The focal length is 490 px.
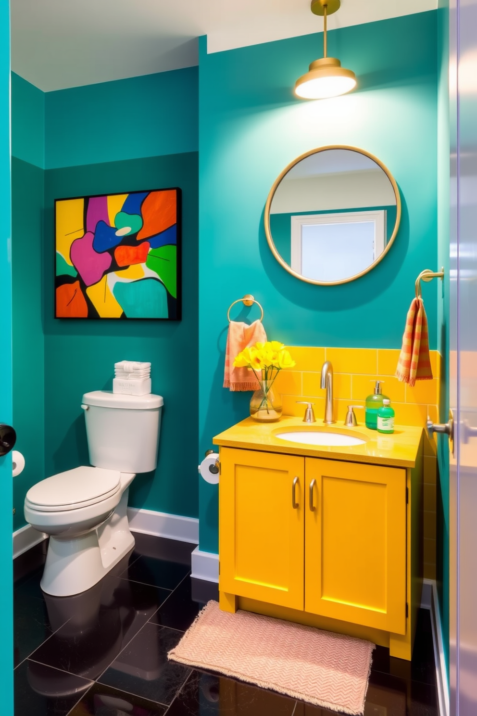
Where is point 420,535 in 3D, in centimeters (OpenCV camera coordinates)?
(75, 73, 201)

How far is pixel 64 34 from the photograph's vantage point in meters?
2.38

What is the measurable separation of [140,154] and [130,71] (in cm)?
44

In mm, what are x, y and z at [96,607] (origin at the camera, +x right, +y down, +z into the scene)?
(-617, 1084, 2111)

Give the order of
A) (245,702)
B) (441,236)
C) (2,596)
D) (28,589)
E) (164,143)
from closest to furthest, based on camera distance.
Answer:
(2,596)
(245,702)
(441,236)
(28,589)
(164,143)

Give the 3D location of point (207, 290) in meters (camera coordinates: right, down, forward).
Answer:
(-0.15, -0.33, 2.39)

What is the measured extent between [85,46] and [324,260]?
1657mm

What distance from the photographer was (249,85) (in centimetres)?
226

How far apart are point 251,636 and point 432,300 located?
1.53 metres

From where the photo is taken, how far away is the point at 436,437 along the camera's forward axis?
6.74ft

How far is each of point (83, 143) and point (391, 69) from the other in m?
1.79

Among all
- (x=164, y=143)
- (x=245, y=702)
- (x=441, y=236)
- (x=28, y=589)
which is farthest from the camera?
(x=164, y=143)

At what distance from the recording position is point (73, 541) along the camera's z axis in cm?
225

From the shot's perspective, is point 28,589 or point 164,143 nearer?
point 28,589

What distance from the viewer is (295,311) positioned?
7.35 ft

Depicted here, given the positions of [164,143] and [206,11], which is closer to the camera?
[206,11]

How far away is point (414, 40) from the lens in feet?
6.56

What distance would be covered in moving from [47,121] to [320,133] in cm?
181

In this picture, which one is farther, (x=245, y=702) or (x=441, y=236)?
(x=441, y=236)

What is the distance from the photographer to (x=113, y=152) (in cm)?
283

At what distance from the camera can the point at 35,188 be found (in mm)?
2969

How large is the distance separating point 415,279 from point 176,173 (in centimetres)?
143

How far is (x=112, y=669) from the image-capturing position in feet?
5.66
